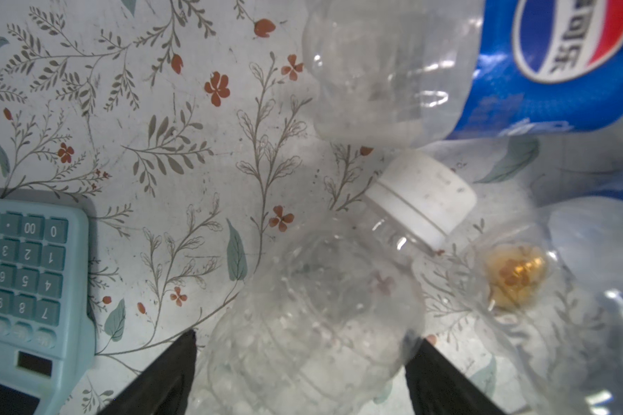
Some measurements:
Suppose the pale blue calculator seen at (28,330) and the blue label seen at (554,73) were aligned directly in front of the lens, one behind the other. Which would be hidden, the blue label seen at (554,73) or the pale blue calculator seen at (28,330)? -> The pale blue calculator
After applying np.flipud to the image, which would appear lower, the blue label seen at (554,73) or the pale blue calculator seen at (28,330)? -> The blue label
Moving straight from the camera at a steady speed, which of the pale blue calculator seen at (28,330) or the blue label seen at (554,73) would be reached later? -> The pale blue calculator
Counting pixel columns from the left edge, does the pale blue calculator seen at (28,330) sit in a higher-numbered column than the blue label seen at (554,73)? -> No
Suppose a pointer is wrongly resting on the pale blue calculator seen at (28,330) instead of the blue label seen at (554,73). To fix it, should it slide left or right in the picture? -> Right
Suppose the picture is drawn on a screen starting at its bottom row. Which shows up first, the blue label seen at (554,73) or the pale blue calculator seen at (28,330)? -> The pale blue calculator
